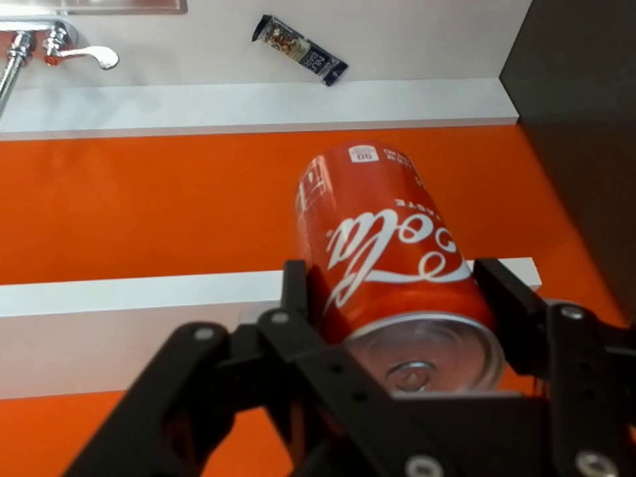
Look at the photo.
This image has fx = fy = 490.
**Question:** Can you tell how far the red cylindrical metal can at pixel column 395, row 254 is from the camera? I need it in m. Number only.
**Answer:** 0.144

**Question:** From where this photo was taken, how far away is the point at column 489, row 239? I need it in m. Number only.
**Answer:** 0.696

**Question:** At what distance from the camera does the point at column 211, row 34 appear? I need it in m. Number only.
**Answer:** 0.737

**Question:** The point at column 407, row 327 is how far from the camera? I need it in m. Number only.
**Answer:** 0.131

